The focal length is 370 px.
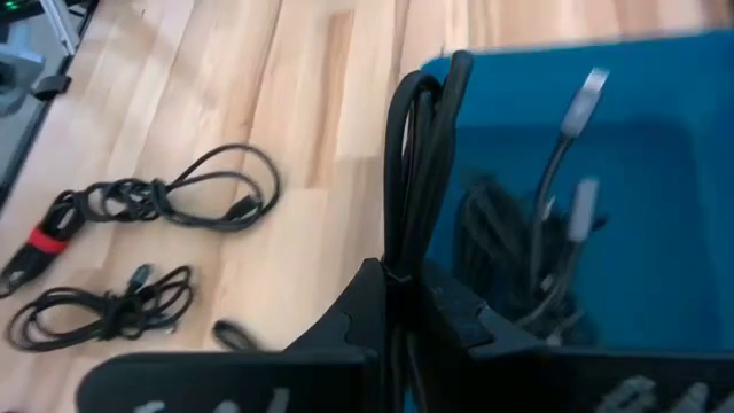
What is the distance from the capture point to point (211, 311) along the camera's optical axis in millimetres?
308

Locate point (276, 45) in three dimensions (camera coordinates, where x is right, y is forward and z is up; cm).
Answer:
(-9.4, 40.3, 17.8)

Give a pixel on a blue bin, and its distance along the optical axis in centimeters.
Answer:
[642,149], 25.0 centimeters

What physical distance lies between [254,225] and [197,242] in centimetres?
5.9

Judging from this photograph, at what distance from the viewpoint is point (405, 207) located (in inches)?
3.91

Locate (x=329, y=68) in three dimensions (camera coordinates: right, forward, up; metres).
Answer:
(-0.033, 0.366, 0.139)

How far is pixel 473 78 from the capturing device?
0.257 metres

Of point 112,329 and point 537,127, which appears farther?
point 112,329

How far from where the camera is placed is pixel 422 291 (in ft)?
0.283

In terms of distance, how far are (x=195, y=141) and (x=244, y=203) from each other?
0.120 metres

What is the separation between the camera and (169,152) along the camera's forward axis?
39.4 cm

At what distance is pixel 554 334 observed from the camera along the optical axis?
193mm

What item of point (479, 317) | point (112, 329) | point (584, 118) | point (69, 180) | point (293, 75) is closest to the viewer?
point (479, 317)

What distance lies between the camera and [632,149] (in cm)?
25.2

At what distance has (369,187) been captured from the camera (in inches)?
11.96

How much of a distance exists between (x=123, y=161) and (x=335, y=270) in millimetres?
294

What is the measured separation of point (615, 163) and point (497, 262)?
115mm

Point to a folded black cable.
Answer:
(415, 172)

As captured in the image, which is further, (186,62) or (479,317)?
(186,62)
